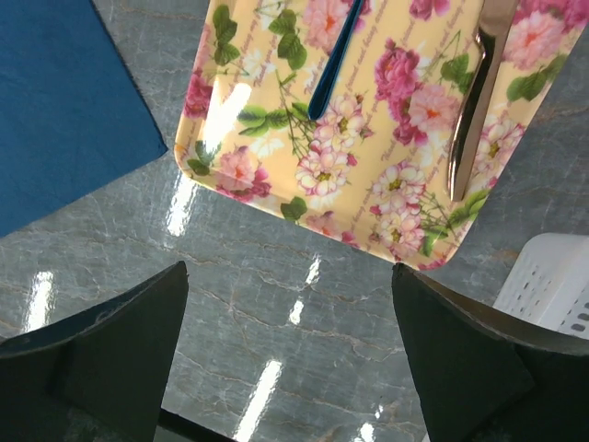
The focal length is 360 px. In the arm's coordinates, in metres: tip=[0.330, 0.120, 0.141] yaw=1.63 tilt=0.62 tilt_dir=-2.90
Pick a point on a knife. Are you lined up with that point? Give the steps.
Knife: pixel (495, 18)
Going straight down, the gripper lands at: (311, 207)
Offset right in the picture ≈ 0.112 m
Offset up in the picture ≈ 0.123 m
Picture right, in the arm's axes = (cos(yaw), sin(yaw)) = (cos(1.63), sin(1.63)) = (-0.059, 0.998)
Picture up, in the arm's axes = (-sin(yaw), cos(yaw)) = (-0.998, -0.059)
Move = offset right · picture right + offset up · picture up = 0.112 · (-0.059, 0.998) + 0.123 · (-0.998, -0.059) = (-0.129, 0.105) m
Target = tip + move = (0.330, 0.120) + (-0.129, 0.105) = (0.201, 0.225) m
Length of the move = √((-0.129)² + 0.105²) = 0.166 m
Lined up (within 0.02 m)? 0.166 ≥ 0.02, so no
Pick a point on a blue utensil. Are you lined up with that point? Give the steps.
Blue utensil: pixel (322, 94)
Going straight down, the gripper lands at: (311, 207)
Offset right in the picture ≈ 0.008 m
Offset up in the picture ≈ 0.080 m
Picture right, in the arm's axes = (cos(yaw), sin(yaw)) = (cos(1.63), sin(1.63)) = (-0.059, 0.998)
Picture up, in the arm's axes = (-sin(yaw), cos(yaw)) = (-0.998, -0.059)
Move = offset right · picture right + offset up · picture up = 0.008 · (-0.059, 0.998) + 0.080 · (-0.998, -0.059) = (-0.080, 0.003) m
Target = tip + move = (0.330, 0.120) + (-0.080, 0.003) = (0.250, 0.123) m
Length of the move = √((-0.080)² + 0.003²) = 0.080 m
Lined up (within 0.02 m)? 0.080 ≥ 0.02, so no
